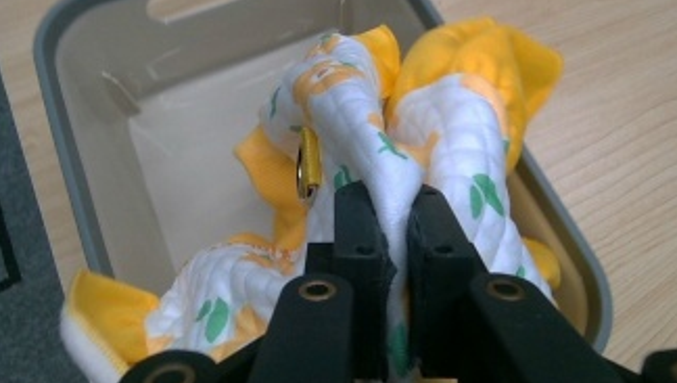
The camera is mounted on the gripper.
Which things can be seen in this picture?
A black gripper, white and yellow patterned fabric, a plastic bin and a wood-look surface.
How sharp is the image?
It is a little soft and grainy, but the main things are easy to make out.
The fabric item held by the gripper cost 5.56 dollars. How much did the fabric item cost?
5.56 dollars
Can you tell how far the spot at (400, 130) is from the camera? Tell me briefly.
The spot at (400, 130) appears at a camera distance of 13.3 cm.
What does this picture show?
A black gripper is holding patterned quilted fabric with yellow edges over a plastic bin on a wood-look surface.
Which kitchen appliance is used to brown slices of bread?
A toaster
